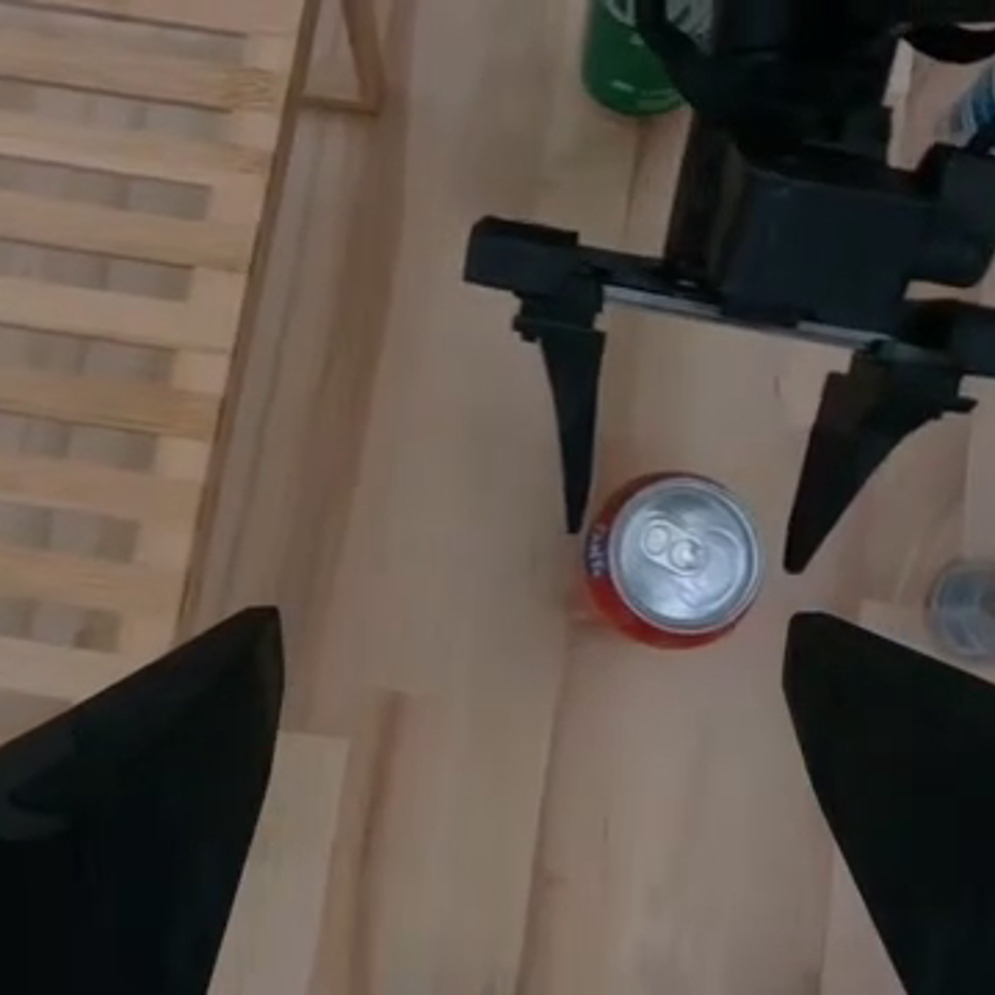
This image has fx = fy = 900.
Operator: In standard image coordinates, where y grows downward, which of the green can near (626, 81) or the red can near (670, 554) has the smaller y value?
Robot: the green can
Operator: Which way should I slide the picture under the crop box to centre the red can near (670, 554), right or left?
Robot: left
